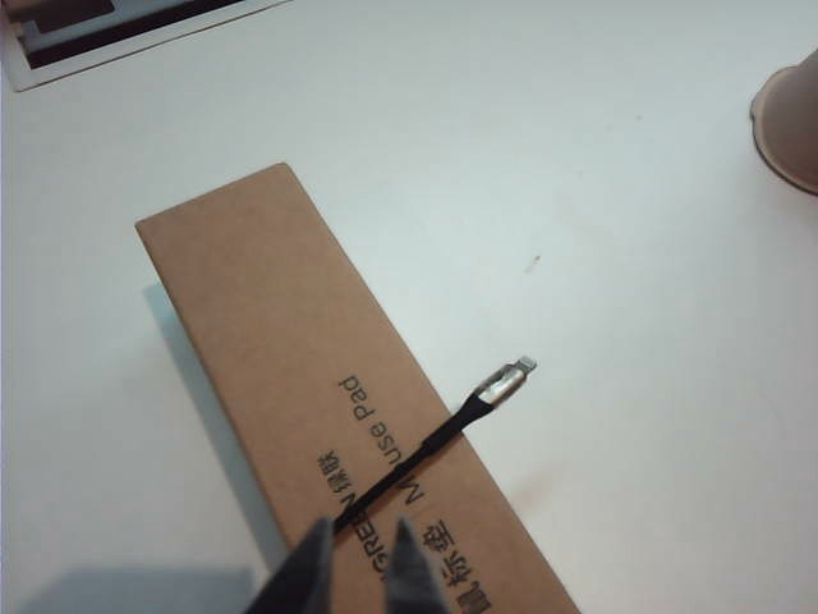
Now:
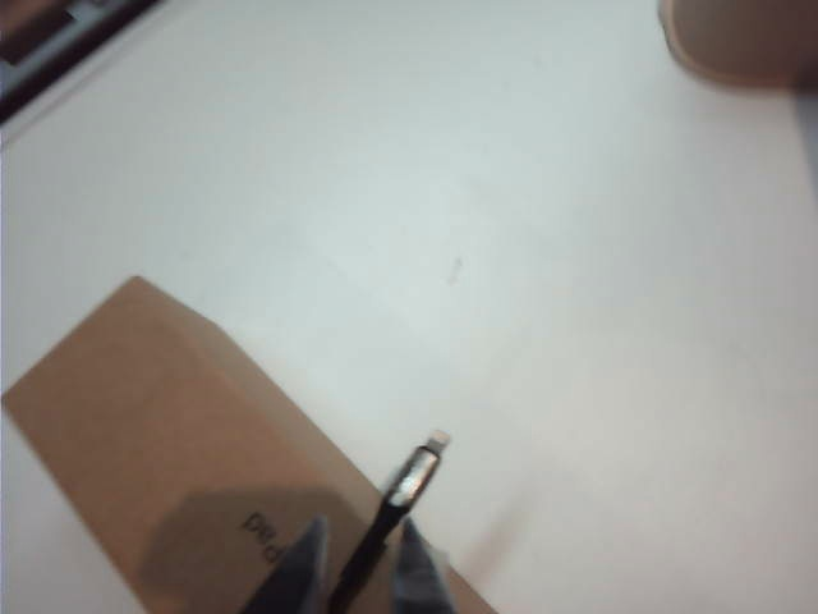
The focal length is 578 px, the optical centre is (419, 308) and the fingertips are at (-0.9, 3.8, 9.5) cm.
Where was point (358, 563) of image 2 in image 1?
[438, 439]
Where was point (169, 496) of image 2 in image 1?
[278, 341]
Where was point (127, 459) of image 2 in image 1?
[245, 301]
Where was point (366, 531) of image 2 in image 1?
[448, 418]
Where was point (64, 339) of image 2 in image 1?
[208, 193]
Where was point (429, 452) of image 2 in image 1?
[517, 369]
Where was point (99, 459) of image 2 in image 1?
[219, 294]
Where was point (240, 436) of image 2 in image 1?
[352, 312]
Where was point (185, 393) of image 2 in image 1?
[310, 264]
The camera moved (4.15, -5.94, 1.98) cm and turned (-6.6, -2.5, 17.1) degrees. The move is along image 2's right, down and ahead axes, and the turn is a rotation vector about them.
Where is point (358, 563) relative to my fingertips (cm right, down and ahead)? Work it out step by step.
Same point in image 1: (438, 439)
Lens distortion: small
Without the rotation = (438, 439) rotated by (6.6, 2.5, -17.1) degrees = (490, 357)
Shift in y = 357 - 563 = -206 px
Pixels from centre = 357 - 308 = 49 px
Depth = (focal length * move down - pixels from centre * move ahead) / shift = (578 * (-5.94) - 49 * 1.98) / (-206) = (-3433.32 - 97.02) / (-206) = -3530.34 / (-206) = 17.1 cm
Right of the camera = (x - centre x) * depth / focal length = (358 - 419) * 17.1 / 578 = -1.8 cm
Down from the camera = (y - centre y) * depth / focal length = (563 - 308) * 17.1 / 578 = 7.5 cm
Offset = (right, down, depth) - fingertips = (-1.8, 7.5, 17.1) - (-0.9, 3.8, 9.5) = (-0.9, 3.7, 7.6) cm
If I closed now, would that point be between the fingertips? no
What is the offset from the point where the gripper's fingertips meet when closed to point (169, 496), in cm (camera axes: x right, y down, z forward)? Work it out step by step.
Same point in image 1: (278, 341)
Lens distortion: small
Without the rotation = (278, 341) rotated by (6.6, 2.5, -17.1) degrees = (310, 311)
Shift in y = 311 - 496 = -185 px
Pixels from centre = 311 - 308 = 3 px
Depth = (focal length * move down - pixels from centre * move ahead) / shift = (578 * (-5.94) - 3 * 1.98) / (-185) = (-3433.32 - 5.94) / (-185) = -3439.26 / (-185) = 18.6 cm
Right of the camera = (x - centre x) * depth / focal length = (169 - 419) * 18.6 / 578 = -8.0 cm
Down from the camera = (y - centre y) * depth / focal length = (496 - 308) * 18.6 / 578 = 6.0 cm
Offset = (right, down, depth) - fingertips = (-8.0, 6.0, 18.6) - (-0.9, 3.8, 9.5) = (-7.1, 2.2, 9.1) cm
If I closed now, would that point be between the fingertips? no
